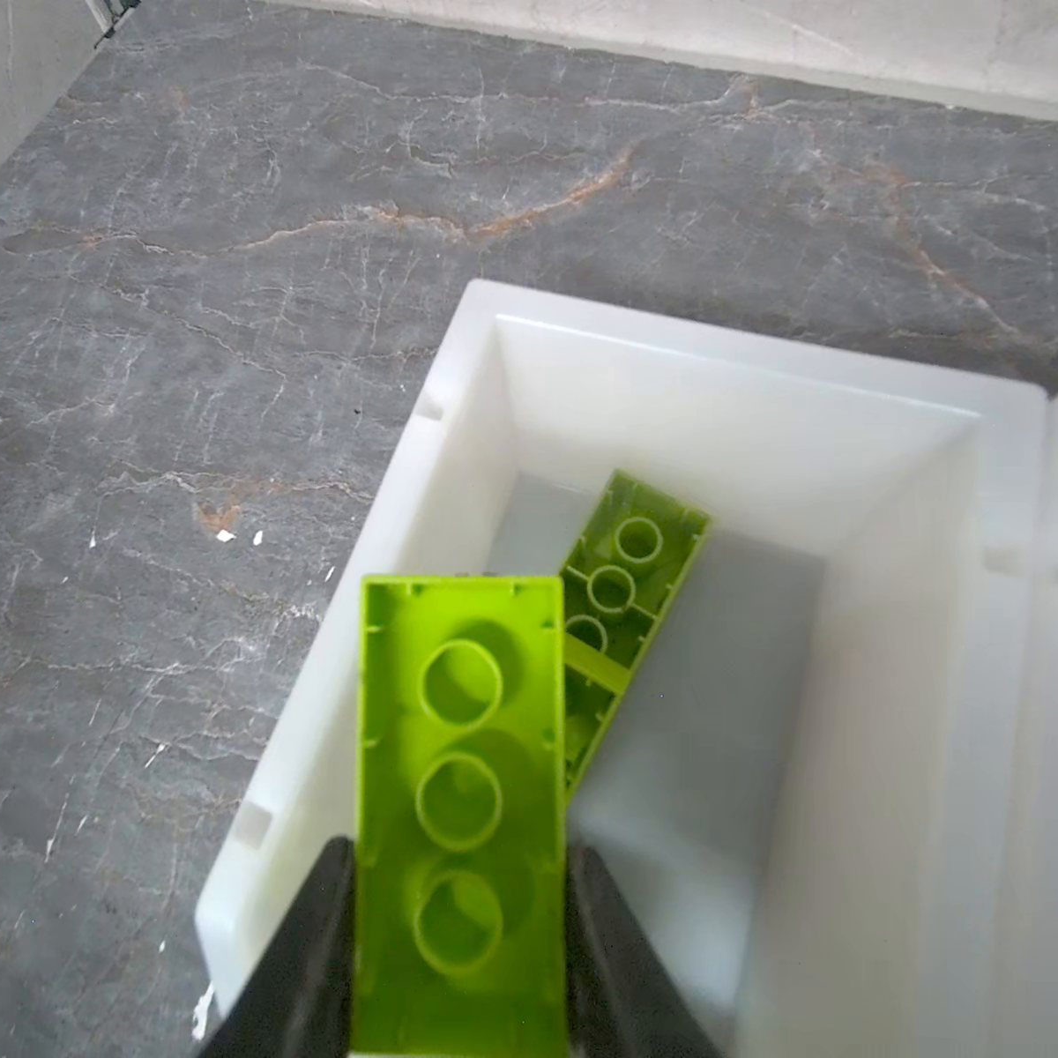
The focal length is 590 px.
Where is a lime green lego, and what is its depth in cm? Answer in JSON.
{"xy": [463, 677], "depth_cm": 9.3}
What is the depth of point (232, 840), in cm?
11.3
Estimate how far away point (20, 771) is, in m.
0.211
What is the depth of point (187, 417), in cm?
25.3
